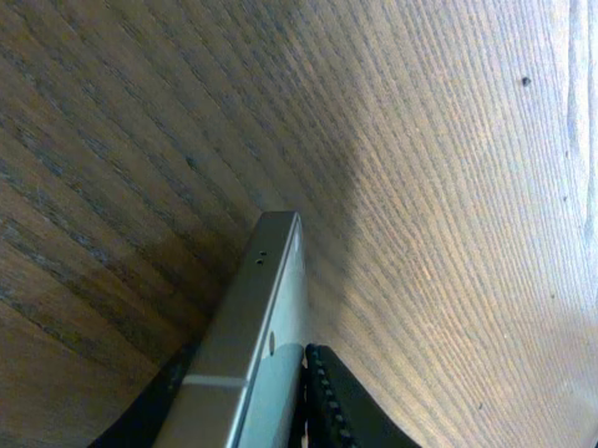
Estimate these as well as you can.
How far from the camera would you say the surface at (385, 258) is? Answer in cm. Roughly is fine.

14 cm

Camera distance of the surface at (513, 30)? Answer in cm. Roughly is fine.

15 cm

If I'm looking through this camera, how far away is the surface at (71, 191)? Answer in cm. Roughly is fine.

7 cm

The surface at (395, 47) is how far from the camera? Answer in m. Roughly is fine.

0.11 m

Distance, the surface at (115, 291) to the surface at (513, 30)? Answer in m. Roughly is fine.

0.15 m

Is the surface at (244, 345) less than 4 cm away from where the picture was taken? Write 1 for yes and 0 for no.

0

